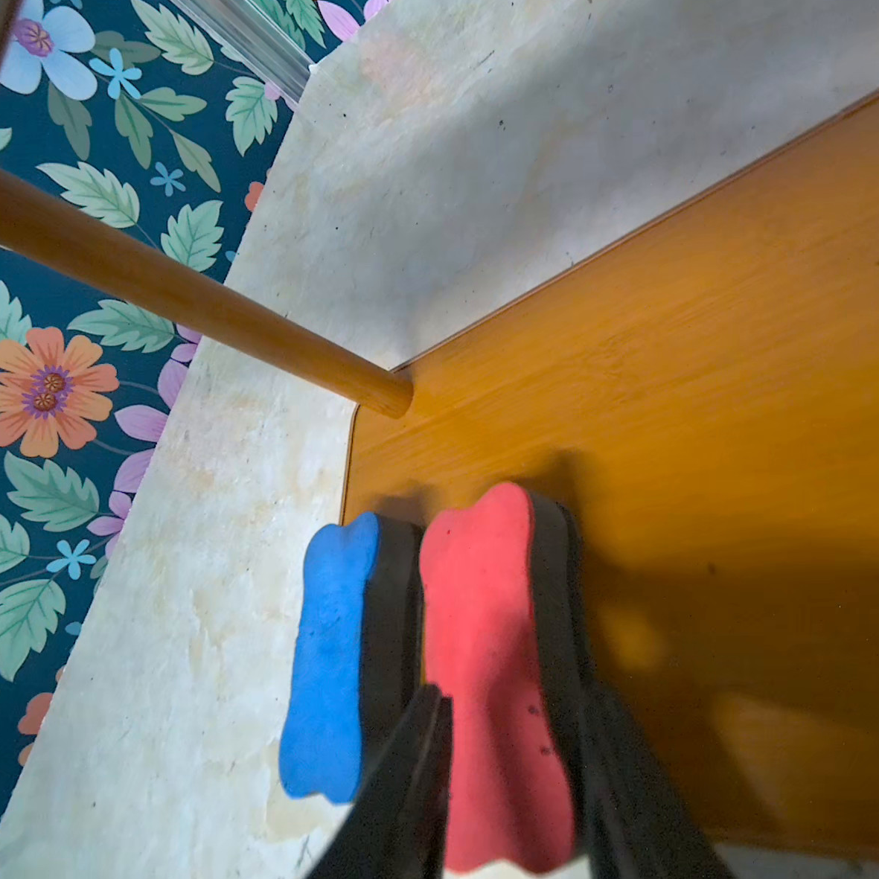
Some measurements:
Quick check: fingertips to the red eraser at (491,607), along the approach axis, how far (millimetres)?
about 19 mm
